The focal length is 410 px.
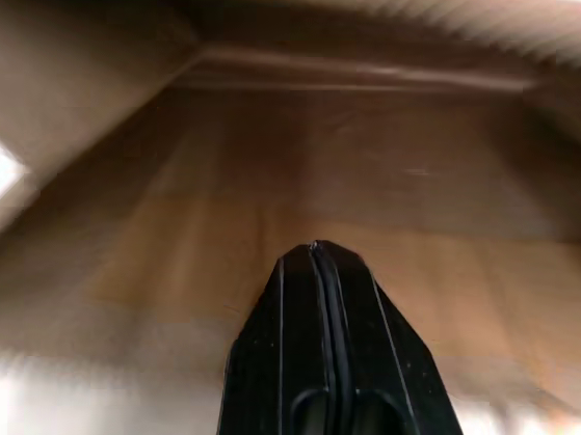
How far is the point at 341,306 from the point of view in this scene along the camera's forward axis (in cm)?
6.8

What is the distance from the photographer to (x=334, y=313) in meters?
0.067

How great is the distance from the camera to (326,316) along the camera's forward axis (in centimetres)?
6.6

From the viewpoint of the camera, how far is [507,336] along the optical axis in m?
0.096

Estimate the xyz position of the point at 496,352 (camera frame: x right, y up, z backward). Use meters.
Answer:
(0.047, -0.031, -0.093)

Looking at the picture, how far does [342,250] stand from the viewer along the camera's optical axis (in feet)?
0.270

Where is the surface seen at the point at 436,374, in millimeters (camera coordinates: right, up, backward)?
(22, -23, -61)

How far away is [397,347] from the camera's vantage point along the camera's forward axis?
0.063 metres

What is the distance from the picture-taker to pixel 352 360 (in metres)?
0.061

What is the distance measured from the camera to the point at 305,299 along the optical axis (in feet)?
0.223

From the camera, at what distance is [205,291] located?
93 mm

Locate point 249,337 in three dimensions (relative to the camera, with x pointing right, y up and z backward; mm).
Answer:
(-6, -17, -58)
